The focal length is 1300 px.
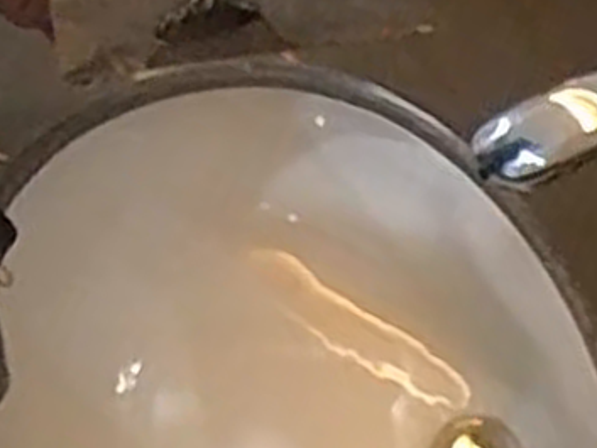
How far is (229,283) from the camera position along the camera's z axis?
86.3 centimetres

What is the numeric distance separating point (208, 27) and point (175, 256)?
0.51 metres

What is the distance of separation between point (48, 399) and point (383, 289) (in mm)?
232

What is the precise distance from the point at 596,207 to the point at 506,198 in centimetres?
5.1

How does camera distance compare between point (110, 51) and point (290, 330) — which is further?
point (290, 330)

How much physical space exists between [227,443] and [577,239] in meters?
0.27

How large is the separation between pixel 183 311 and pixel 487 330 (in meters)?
0.20

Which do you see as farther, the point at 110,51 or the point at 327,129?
the point at 327,129

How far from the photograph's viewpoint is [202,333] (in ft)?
2.83

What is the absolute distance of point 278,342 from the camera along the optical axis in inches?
34.27

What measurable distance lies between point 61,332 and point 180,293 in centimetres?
8.0

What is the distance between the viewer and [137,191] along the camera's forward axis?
857 mm

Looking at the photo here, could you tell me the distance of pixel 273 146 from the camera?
2.759 feet

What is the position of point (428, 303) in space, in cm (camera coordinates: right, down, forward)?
(8.8, 5.3, 87.4)

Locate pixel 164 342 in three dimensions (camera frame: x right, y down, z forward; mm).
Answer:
(-87, 77, 854)

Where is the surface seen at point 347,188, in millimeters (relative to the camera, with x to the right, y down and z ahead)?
(33, -24, 874)

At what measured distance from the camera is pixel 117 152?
33.52 inches

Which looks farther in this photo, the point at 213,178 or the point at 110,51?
the point at 213,178

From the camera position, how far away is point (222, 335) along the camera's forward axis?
86.5 cm

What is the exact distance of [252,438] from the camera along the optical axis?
83.8cm

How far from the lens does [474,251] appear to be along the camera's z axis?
2.714 feet
